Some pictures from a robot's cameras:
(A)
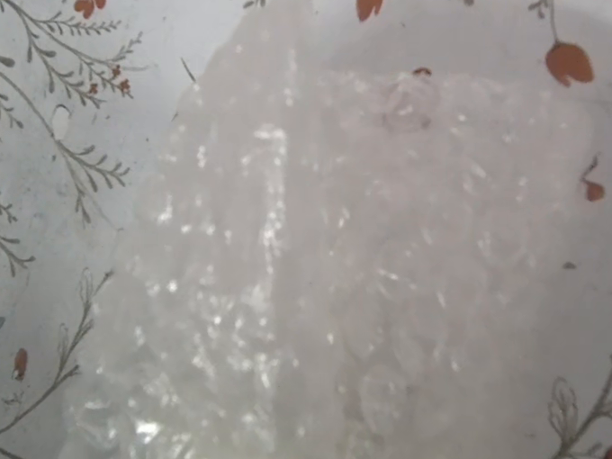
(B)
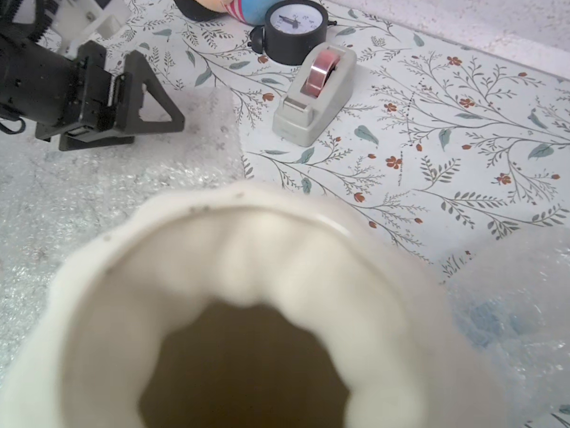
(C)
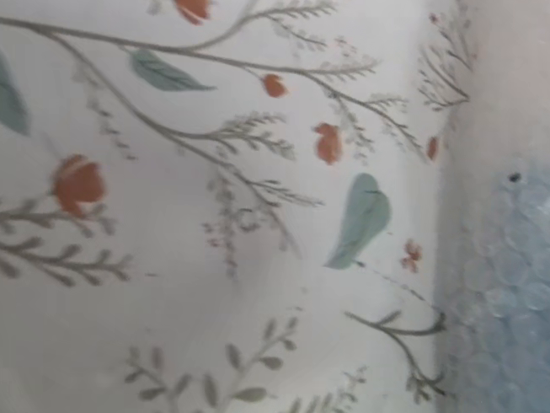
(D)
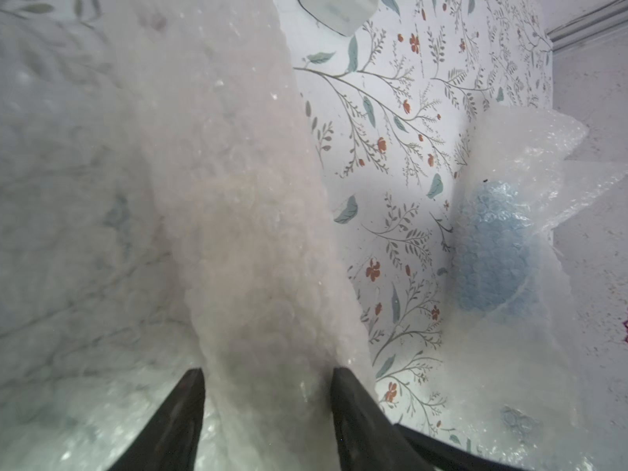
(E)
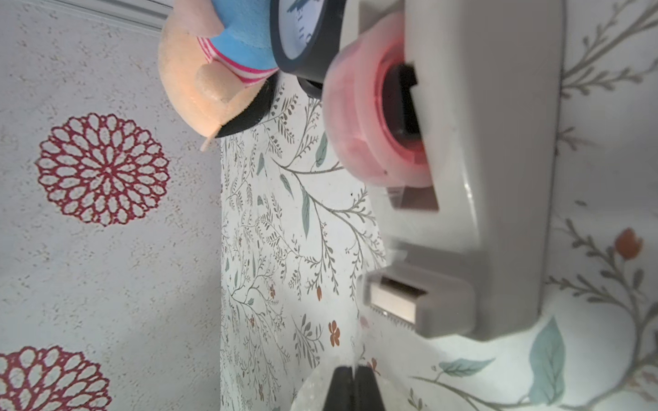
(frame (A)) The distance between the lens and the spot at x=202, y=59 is one hundred eighty-nine millimetres.
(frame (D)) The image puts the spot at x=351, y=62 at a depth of one hundred ninety-three millimetres.
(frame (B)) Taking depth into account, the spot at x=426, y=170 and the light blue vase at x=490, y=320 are one hundred forty-eight millimetres apart.
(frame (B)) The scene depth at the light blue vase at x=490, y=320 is two hundred ninety millimetres.
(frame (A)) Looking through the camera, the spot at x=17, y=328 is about two hundred seven millimetres away.
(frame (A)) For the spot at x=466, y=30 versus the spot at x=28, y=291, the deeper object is the spot at x=28, y=291.
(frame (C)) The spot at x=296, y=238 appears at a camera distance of one hundred fifty-seven millimetres.
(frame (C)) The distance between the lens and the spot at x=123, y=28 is one hundred twenty-six millimetres.
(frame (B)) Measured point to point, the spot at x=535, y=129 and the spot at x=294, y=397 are four hundred forty-five millimetres apart.
